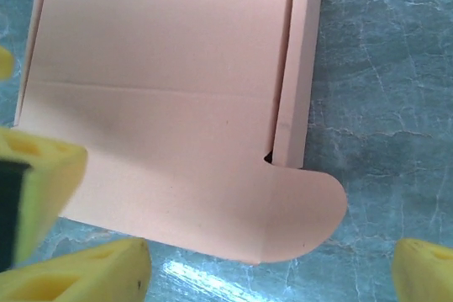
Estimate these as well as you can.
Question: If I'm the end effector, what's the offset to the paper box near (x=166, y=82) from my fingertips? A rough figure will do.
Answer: 5 centimeters left, 3 centimeters up and 7 centimeters forward

